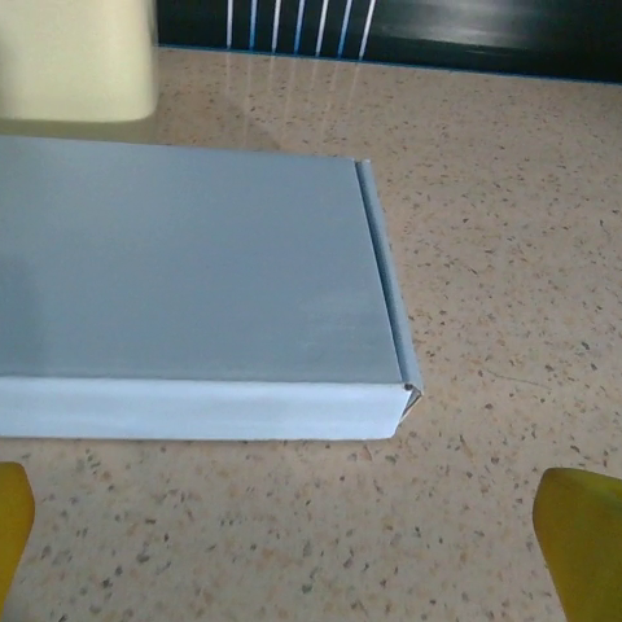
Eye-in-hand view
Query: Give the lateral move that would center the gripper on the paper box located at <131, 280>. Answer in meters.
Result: Roughly 0.057 meters left for the paper box located at <131, 280>.
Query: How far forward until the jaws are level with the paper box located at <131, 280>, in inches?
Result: Roughly 4.2 inches ahead of the tips.
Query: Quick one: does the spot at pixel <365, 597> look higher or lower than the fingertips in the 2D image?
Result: In the 2D image, the spot at pixel <365, 597> appears lower than the fingertips.
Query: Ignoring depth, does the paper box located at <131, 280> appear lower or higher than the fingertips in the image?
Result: In the image, the paper box located at <131, 280> appears higher than the fingertips.
